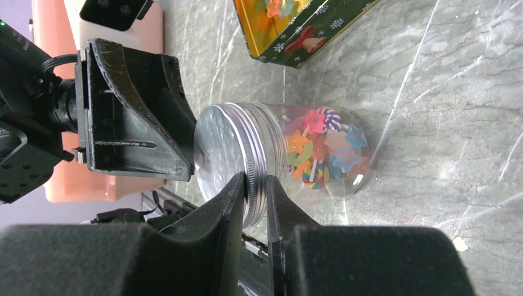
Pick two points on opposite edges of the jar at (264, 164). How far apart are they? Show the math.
Real span: about 13.7 cm
Edge pixels: (195, 164), (367, 164)
Apparent span = 367 - 195 = 172 px
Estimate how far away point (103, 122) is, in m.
0.204
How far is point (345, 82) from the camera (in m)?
0.238
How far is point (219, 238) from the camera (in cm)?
7.2
